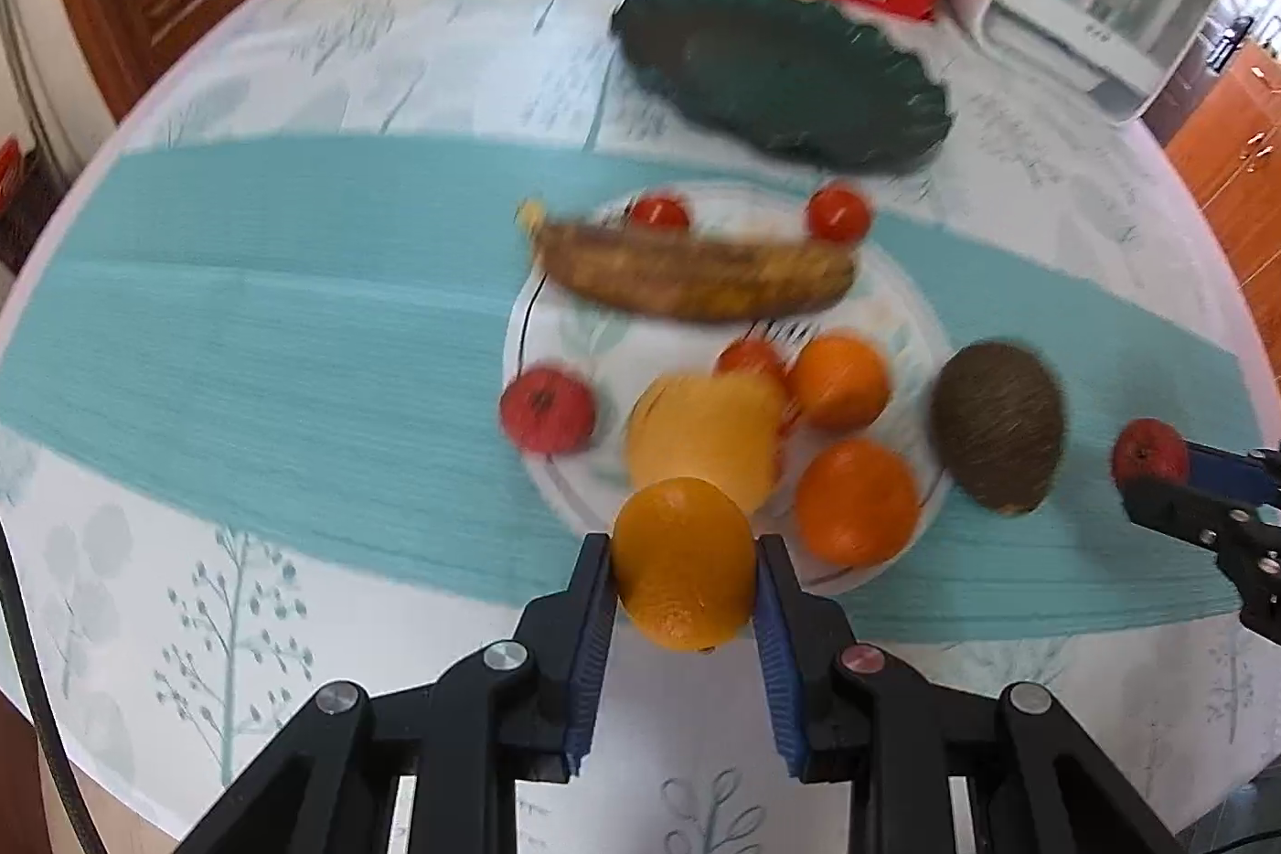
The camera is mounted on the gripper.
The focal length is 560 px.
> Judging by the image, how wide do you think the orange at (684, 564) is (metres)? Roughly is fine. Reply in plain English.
The real-world width of the orange at (684, 564) is close to 0.03 metres.
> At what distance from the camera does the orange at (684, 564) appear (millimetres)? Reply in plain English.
The orange at (684, 564) sits 101 millimetres from the camera.
